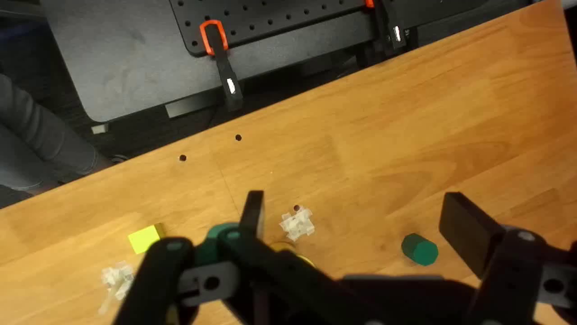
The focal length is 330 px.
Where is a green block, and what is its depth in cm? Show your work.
Location: (419, 248)
Edge pixels: (413, 261), (425, 239)
Apparent size = √((425 − 413)² + (261 − 239)²) = 25 px
True size ≈ 3.6 cm
Depth = focal length × true size ÷ apparent size = 330 × 3.6 ÷ 25 = 47.5 cm
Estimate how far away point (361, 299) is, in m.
0.08
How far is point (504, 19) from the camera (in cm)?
52.0
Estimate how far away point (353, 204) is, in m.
0.50
